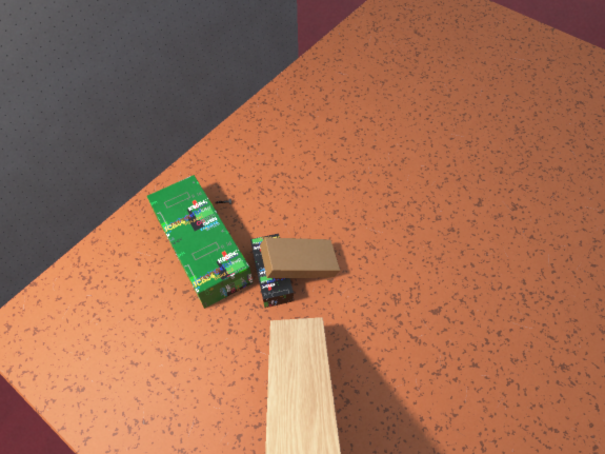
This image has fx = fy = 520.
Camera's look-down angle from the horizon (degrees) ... 58
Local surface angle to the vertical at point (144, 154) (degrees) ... 0
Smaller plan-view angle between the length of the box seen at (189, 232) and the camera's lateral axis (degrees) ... 60
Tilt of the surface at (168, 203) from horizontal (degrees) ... 0
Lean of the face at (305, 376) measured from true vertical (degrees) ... 54
